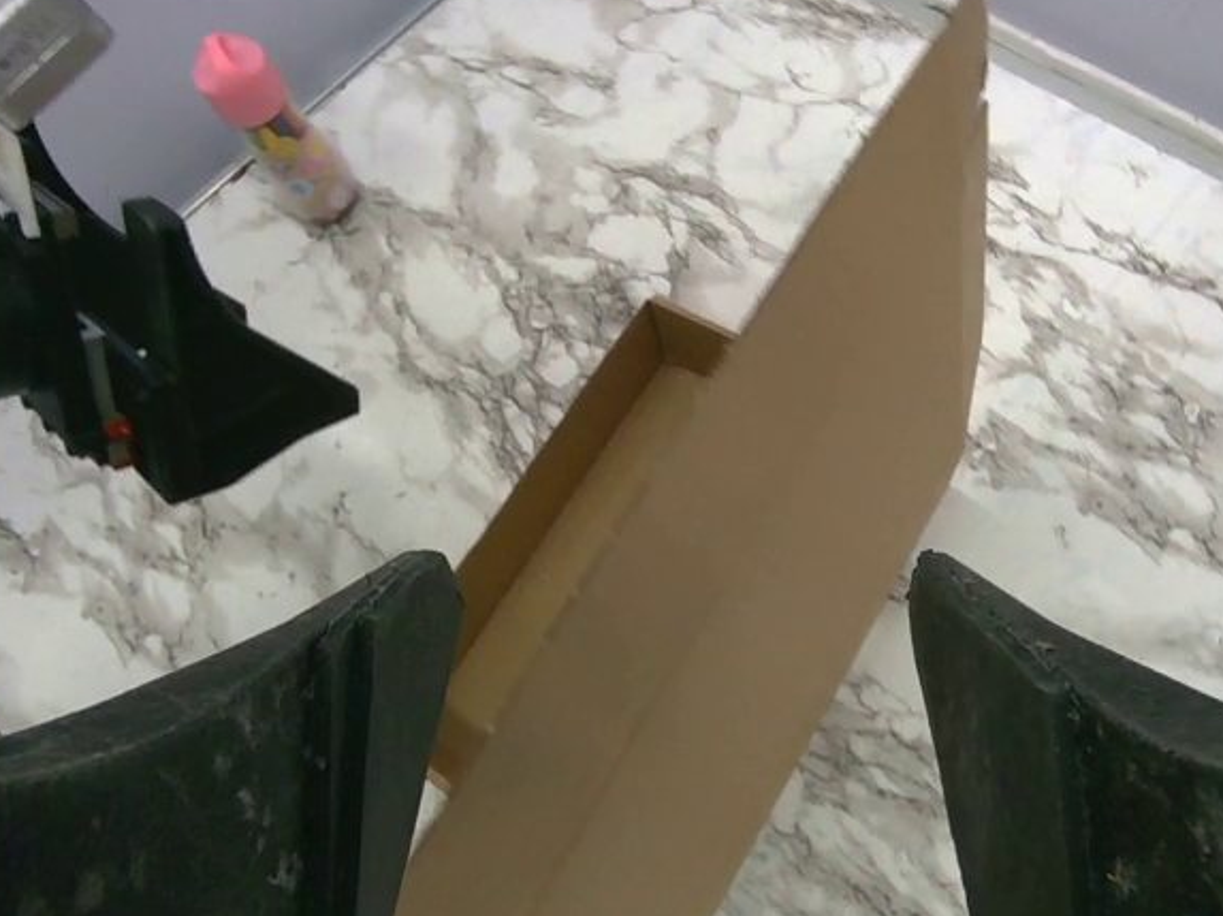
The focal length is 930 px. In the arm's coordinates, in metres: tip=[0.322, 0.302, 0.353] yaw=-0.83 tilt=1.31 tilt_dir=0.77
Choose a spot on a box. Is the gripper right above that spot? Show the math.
Box: at (684, 562)
Spot straight below the gripper: (776, 775)
Offset right in the picture ≈ -0.010 m
Offset up in the picture ≈ 0.026 m
Picture right, in the arm's axes = (cos(yaw), sin(yaw)) = (cos(-0.83), sin(-0.83)) = (0.675, -0.738)
Picture up, in the arm's axes = (-sin(yaw), cos(yaw)) = (0.738, 0.675)
Move = offset right * picture right + offset up * picture up = -0.010 * (0.675, -0.738) + 0.026 * (0.738, 0.675) = (0.012, 0.025) m
Goal = tip + move = (0.322, 0.302) + (0.012, 0.025) = (0.334, 0.327) m
Length of the move = sqrt(0.012^2 + 0.025^2) = 0.028 m
Lined up (within 0.02 m)? 0.028 >= 0.02, so no
